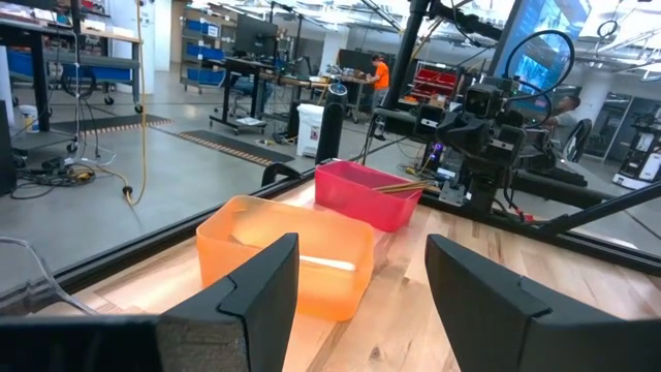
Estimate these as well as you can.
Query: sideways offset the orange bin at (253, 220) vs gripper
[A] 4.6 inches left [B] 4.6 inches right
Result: [A] 4.6 inches left
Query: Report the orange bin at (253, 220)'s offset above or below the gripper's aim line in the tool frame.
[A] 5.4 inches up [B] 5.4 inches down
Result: [B] 5.4 inches down
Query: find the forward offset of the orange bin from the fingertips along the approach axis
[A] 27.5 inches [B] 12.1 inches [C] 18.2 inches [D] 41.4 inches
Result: [B] 12.1 inches
